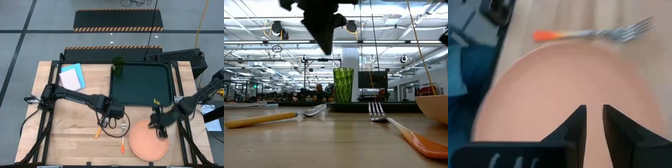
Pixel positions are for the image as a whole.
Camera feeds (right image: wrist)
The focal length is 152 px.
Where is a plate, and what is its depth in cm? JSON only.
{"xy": [569, 79], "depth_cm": 24.4}
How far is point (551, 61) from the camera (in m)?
0.264
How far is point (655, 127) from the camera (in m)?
0.190
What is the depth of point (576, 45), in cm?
26.2
